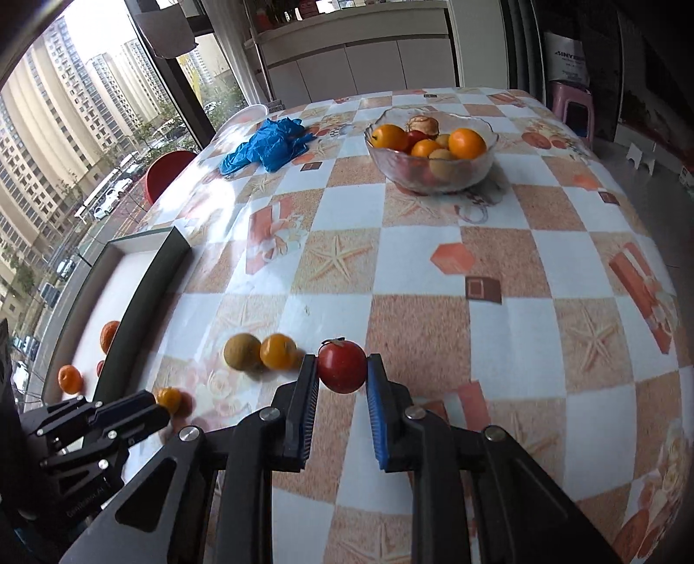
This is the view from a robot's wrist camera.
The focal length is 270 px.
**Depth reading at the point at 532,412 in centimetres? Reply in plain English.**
I'd say 10.8 cm.

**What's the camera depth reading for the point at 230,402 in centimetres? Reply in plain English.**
The depth is 15.9 cm.

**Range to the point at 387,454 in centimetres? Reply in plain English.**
Approximately 6.6 cm.

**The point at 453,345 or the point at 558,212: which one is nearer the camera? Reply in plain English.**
The point at 453,345.

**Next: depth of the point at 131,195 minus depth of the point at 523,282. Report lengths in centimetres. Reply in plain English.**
The point at 131,195 is farther by 263.1 cm.

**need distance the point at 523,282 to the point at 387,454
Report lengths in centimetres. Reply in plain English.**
That's roughly 14.9 cm.

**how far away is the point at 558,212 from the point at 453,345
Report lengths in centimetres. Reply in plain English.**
They're about 16.6 cm apart.

